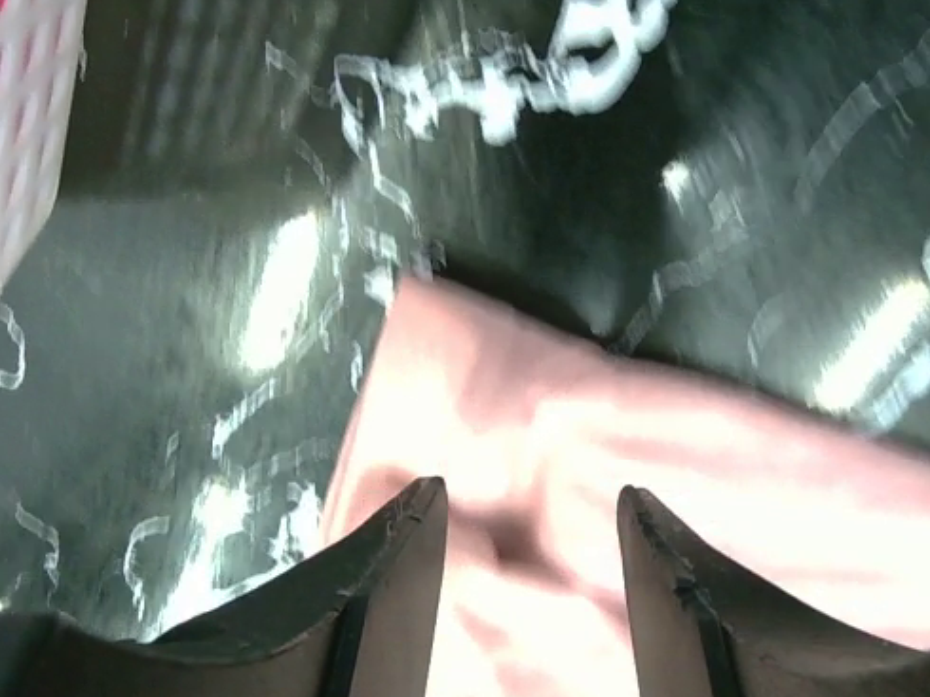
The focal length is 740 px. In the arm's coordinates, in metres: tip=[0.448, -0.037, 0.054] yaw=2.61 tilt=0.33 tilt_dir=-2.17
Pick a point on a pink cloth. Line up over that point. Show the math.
Pink cloth: at (532, 422)
Going straight down, the gripper lands at: (531, 440)
Offset right in the picture ~ 0.001 m
Offset up in the picture ~ 0.005 m
Picture right, in the arm's axes = (cos(yaw), sin(yaw)) = (cos(2.61), sin(2.61)) = (-0.862, 0.507)
Picture up, in the arm's axes = (-sin(yaw), cos(yaw)) = (-0.507, -0.862)
Move = offset right * picture right + offset up * picture up = 0.001 * (-0.862, 0.507) + 0.005 * (-0.507, -0.862) = (-0.003, -0.004) m
Goal = tip + move = (0.448, -0.037) + (-0.003, -0.004) = (0.445, -0.041) m
Distance to move = sqrt((-0.003)**2 + (-0.004)**2) = 0.005 m
Lined up already (within 0.02 m)? 0.005 < 0.02, so yes
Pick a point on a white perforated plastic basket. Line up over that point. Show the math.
White perforated plastic basket: at (10, 0)
Going straight down, the gripper lands at: (531, 440)
Offset right in the picture ~ -0.066 m
Offset up in the picture ~ 0.088 m
Picture right, in the arm's axes = (cos(yaw), sin(yaw)) = (cos(2.61), sin(2.61)) = (-0.862, 0.507)
Picture up, in the arm's axes = (-sin(yaw), cos(yaw)) = (-0.507, -0.862)
Move = offset right * picture right + offset up * picture up = -0.066 * (-0.862, 0.507) + 0.088 * (-0.507, -0.862) = (0.012, -0.109) m
Goal = tip + move = (0.448, -0.037) + (0.012, -0.109) = (0.460, -0.146) m
Distance to move = sqrt(0.012**2 + (-0.109)**2) = 0.110 m
Lined up already (within 0.02 m)? 0.110 >= 0.02, so no
